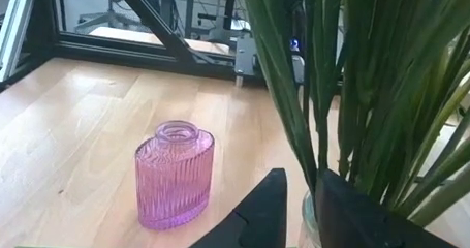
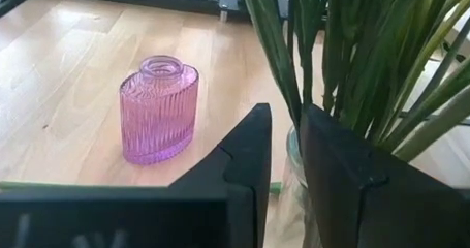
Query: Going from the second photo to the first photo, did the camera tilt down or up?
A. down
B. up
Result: B. up
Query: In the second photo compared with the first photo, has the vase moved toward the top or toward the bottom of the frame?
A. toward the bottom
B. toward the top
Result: B. toward the top
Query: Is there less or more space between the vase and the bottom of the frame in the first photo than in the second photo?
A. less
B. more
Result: A. less
